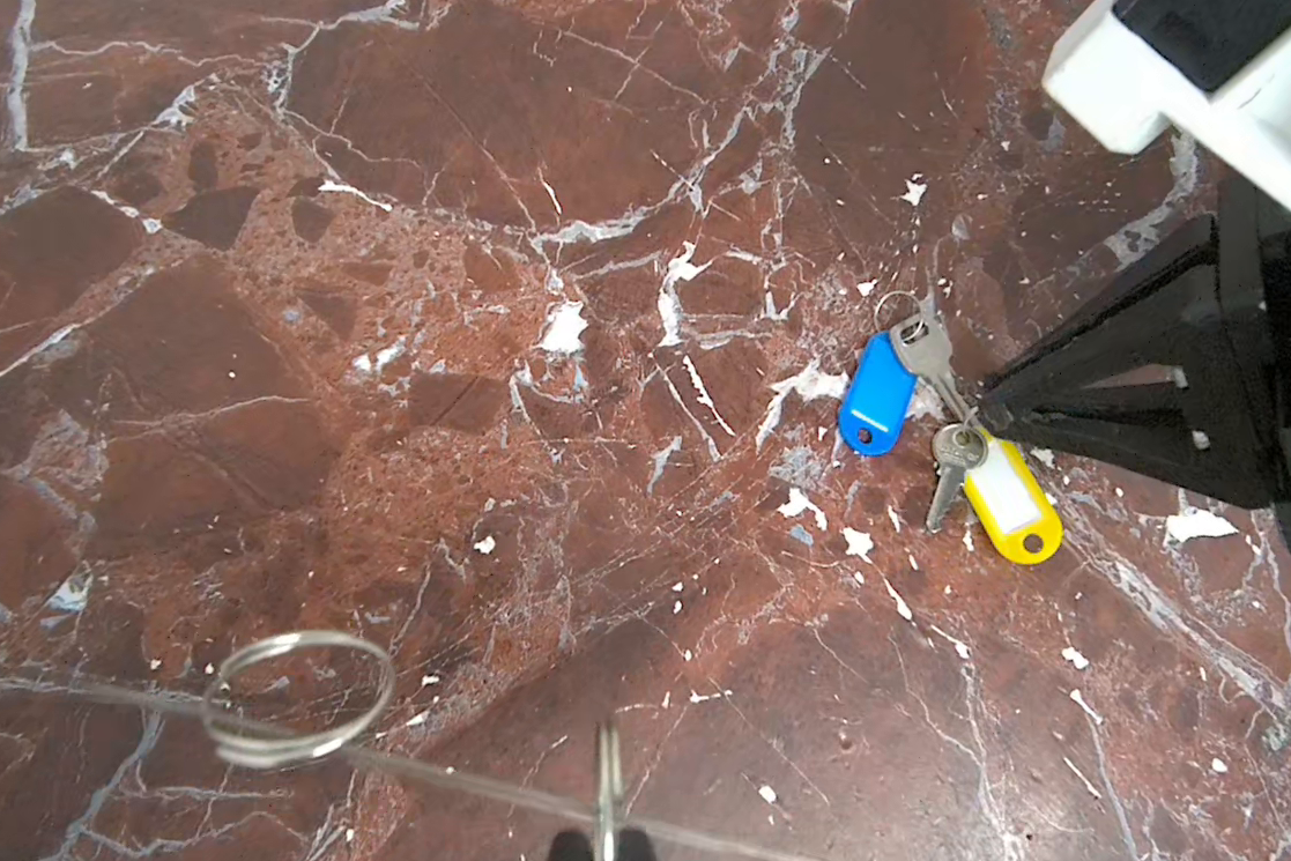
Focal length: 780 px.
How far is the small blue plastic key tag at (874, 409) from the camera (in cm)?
29.0
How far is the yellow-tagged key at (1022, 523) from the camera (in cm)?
25.6
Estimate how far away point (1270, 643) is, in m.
0.28
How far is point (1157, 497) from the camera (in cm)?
28.9
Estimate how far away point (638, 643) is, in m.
0.25
